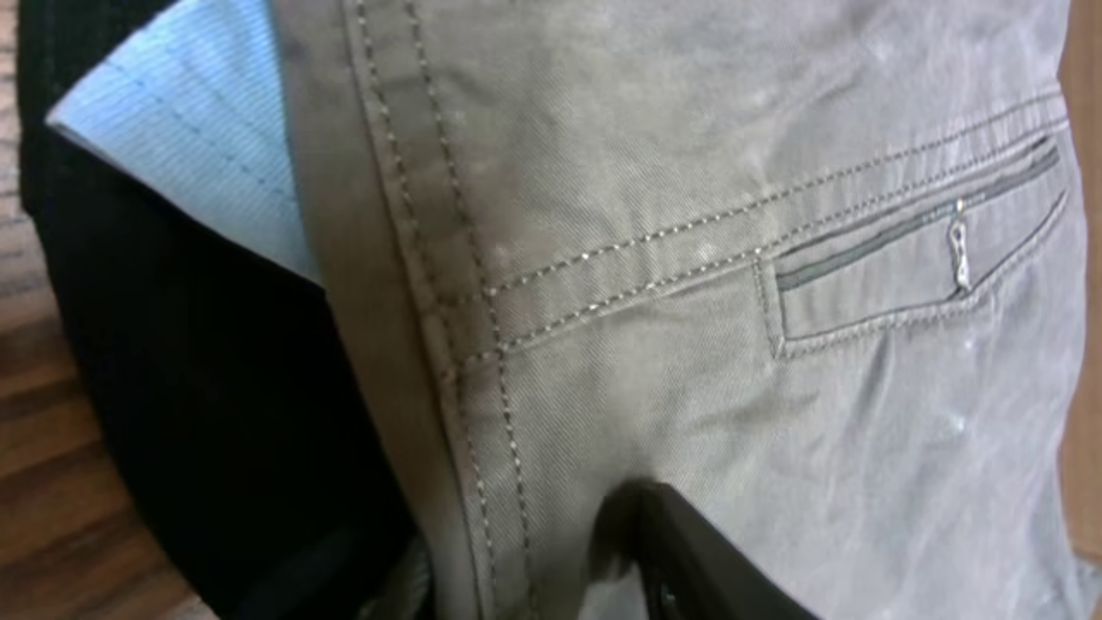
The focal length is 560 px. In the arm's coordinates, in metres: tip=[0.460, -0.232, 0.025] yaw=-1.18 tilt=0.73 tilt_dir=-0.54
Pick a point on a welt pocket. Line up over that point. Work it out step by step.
Welt pocket: at (913, 259)
Going straight down, the gripper lands at: (544, 512)
Error right in the image ≈ 0.095 m
Error up in the image ≈ 0.046 m
Image right, in the arm's axes = (cos(yaw), sin(yaw)) = (cos(-1.18), sin(-1.18)) = (0.381, -0.925)
Image up, in the arm's axes = (-sin(yaw), cos(yaw)) = (0.925, 0.381)
Move = error right × image right + error up × image up = 0.095 × (0.381, -0.925) + 0.046 × (0.925, 0.381) = (0.079, -0.070) m
Target = tip + move = (0.460, -0.232) + (0.079, -0.070) = (0.539, -0.302) m
Length of the move = √(0.079² + (-0.070)²) = 0.106 m
Lined up to begin with (within 0.02 m)? 0.106 ≥ 0.02, so no
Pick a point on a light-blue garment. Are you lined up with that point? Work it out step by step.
Light-blue garment: at (174, 111)
Going straight down, the gripper lands at: (544, 512)
Error right in the image ≈ -0.052 m
Error up in the image ≈ 0.063 m
Image right, in the arm's axes = (cos(yaw), sin(yaw)) = (cos(-1.18), sin(-1.18)) = (0.381, -0.925)
Image up, in the arm's axes = (-sin(yaw), cos(yaw)) = (0.925, 0.381)
Move = error right × image right + error up × image up = -0.052 × (0.381, -0.925) + 0.063 × (0.925, 0.381) = (0.038, 0.072) m
Target = tip + move = (0.460, -0.232) + (0.038, 0.072) = (0.498, -0.160) m
Length of the move = √(0.038² + 0.072²) = 0.081 m
Lined up (within 0.02 m)? 0.081 ≥ 0.02, so no
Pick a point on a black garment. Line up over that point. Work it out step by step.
Black garment: at (135, 269)
Going straight down, the gripper lands at: (544, 512)
Error right in the image ≈ -0.057 m
Error up in the image ≈ 0.041 m
Image right, in the arm's axes = (cos(yaw), sin(yaw)) = (cos(-1.18), sin(-1.18)) = (0.381, -0.925)
Image up, in the arm's axes = (-sin(yaw), cos(yaw)) = (0.925, 0.381)
Move = error right × image right + error up × image up = -0.057 × (0.381, -0.925) + 0.041 × (0.925, 0.381) = (0.016, 0.068) m
Target = tip + move = (0.460, -0.232) + (0.016, 0.068) = (0.476, -0.164) m
Length of the move = √(0.016² + 0.068²) = 0.070 m
Lined up to begin with (within 0.02 m)? 0.070 ≥ 0.02, so no
